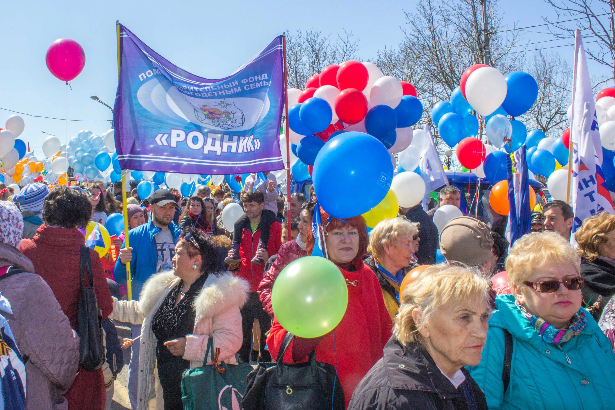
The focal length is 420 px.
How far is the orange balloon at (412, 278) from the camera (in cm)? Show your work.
Edge pixels: (399, 294), (430, 265)
Real size ≈ 22.0 cm
Size in pixels = √((430 - 399)² + (294 - 265)²) = 42 px
Distance from the camera = focal length · real size / size in pixels = 420 · 22.0 / 42 = 220.0 cm
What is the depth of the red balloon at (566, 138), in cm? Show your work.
Edge pixels: (568, 127), (568, 149)
Real size ≈ 34.8 cm
Size in pixels = 149 - 127 = 22 px
Distance from the camera = focal length · real size / size in pixels = 420 · 34.8 / 22 = 664.4 cm
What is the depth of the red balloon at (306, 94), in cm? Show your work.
Edge pixels: (297, 100), (317, 88)
Real size ≈ 34.1 cm
Size in pixels = √((317 - 297)² + (100 - 88)²) = 23 px
Distance from the camera = focal length · real size / size in pixels = 420 · 34.1 / 23 = 622.7 cm
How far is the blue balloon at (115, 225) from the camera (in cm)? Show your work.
Edge pixels: (116, 212), (116, 235)
Real size ≈ 33.6 cm
Size in pixels = 235 - 212 = 23 px
Distance from the camera = focal length · real size / size in pixels = 420 · 33.6 / 23 = 613.6 cm
